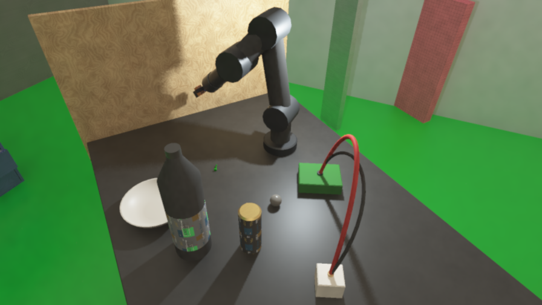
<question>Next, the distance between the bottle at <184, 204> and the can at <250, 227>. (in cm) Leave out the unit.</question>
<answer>15.8</answer>
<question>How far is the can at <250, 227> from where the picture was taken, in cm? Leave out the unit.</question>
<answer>73.8</answer>
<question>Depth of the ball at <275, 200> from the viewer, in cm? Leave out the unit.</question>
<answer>90.6</answer>
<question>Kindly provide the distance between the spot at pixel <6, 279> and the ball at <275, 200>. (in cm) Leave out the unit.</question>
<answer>157.7</answer>
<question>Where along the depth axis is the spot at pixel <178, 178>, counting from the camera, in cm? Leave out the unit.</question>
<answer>63.8</answer>
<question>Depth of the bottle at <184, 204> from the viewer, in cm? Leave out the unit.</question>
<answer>66.8</answer>
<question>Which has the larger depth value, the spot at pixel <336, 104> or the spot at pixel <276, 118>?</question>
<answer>spot at pixel <336, 104></answer>
